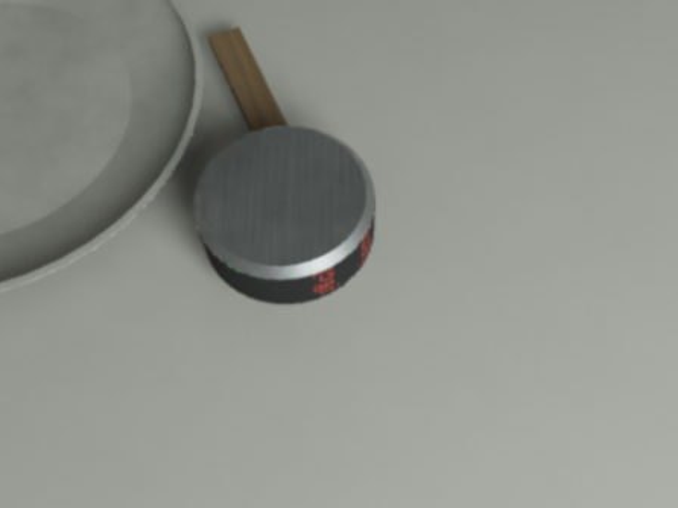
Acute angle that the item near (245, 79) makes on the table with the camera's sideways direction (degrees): 67 degrees
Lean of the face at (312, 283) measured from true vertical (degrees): 0 degrees
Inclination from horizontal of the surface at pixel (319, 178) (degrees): 0 degrees
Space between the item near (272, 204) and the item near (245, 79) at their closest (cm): 1.3 cm
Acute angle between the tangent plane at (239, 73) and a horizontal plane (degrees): 0 degrees
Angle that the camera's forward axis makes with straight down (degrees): 29 degrees
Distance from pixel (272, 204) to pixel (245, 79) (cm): 10.4 cm
